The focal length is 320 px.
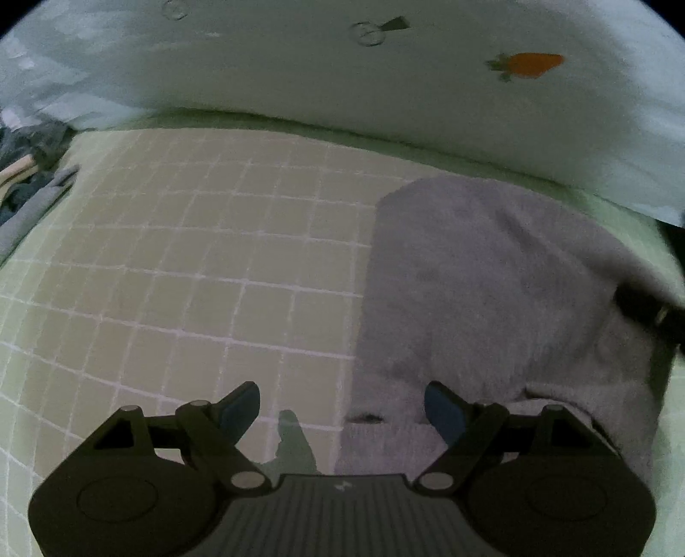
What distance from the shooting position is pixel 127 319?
7.55 inches

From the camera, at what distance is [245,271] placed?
221 millimetres

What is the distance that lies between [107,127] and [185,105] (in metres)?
0.163

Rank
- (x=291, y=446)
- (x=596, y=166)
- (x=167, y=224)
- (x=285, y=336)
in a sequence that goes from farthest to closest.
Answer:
(x=596, y=166) > (x=167, y=224) > (x=285, y=336) > (x=291, y=446)

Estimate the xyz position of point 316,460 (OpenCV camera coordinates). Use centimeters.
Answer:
(-1.6, 8.4, 16.5)

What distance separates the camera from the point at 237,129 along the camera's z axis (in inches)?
12.33

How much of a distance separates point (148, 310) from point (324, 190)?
0.584ft

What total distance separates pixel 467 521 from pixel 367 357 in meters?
0.141

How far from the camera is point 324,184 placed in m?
0.275

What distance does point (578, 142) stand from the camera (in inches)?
10.17

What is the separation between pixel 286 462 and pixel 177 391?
8.0 centimetres

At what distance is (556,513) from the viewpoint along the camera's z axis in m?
0.041

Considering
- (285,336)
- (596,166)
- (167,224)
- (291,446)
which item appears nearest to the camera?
(291,446)

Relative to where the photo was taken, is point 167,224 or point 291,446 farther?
point 167,224

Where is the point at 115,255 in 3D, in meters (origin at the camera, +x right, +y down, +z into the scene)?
(-0.194, -0.048, 0.216)

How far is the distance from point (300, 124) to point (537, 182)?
0.312 meters

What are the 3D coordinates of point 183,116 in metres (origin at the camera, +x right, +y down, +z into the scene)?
(-0.211, -0.256, 0.322)

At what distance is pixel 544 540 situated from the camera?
3.6 centimetres

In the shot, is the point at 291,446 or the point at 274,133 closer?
the point at 291,446

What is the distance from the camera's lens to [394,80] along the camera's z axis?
243mm

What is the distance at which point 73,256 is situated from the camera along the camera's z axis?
0.690ft

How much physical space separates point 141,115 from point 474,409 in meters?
0.491

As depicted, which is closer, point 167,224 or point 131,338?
point 131,338
